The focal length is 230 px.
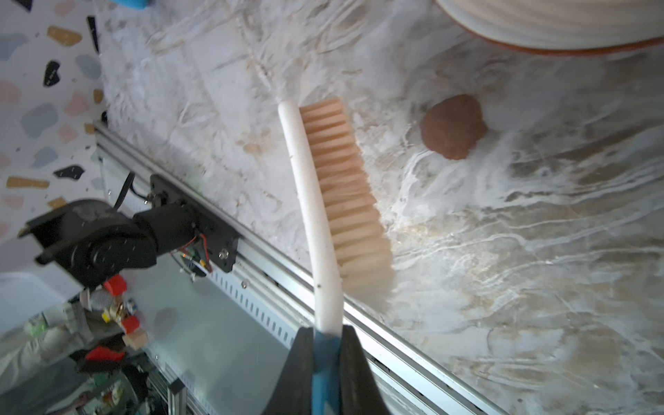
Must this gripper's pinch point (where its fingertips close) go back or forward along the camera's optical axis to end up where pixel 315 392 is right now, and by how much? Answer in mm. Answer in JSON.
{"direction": "back", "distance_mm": 23}

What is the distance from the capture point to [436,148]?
0.18 metres

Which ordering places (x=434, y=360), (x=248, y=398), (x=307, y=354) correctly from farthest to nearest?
(x=248, y=398), (x=434, y=360), (x=307, y=354)

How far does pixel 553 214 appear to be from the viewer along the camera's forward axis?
153mm

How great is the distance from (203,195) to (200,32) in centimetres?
19.0

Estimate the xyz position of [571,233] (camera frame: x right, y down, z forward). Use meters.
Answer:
(0.159, 0.017, 0.151)

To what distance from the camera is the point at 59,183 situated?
1.501 ft

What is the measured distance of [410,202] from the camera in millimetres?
197

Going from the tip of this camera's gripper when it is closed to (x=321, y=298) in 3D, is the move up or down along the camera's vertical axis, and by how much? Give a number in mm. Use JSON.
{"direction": "up", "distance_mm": 21}

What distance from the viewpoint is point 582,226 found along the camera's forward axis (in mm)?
148

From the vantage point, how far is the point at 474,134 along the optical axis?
0.536ft

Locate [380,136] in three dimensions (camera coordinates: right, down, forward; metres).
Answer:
(0.045, -0.054, 0.196)

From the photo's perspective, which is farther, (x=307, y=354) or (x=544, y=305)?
(x=544, y=305)

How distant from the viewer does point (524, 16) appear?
0.452ft

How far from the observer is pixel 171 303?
1.598 feet

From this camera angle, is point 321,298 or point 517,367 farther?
point 517,367

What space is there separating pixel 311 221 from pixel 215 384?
56.0cm

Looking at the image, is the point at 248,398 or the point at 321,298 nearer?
the point at 321,298

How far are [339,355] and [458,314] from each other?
0.552ft

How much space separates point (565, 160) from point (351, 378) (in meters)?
0.18

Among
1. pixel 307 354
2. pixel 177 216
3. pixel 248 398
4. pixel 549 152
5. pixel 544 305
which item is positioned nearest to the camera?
pixel 307 354

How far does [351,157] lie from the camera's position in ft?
0.36

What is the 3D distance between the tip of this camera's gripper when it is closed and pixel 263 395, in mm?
403

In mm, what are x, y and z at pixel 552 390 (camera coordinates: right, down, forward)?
(174, 132, 178)

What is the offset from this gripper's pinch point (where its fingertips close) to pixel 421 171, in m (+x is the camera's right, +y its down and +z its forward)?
(0.075, -0.077, 0.091)

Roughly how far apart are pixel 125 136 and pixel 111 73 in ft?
0.31

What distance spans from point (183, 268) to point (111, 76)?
0.32 metres
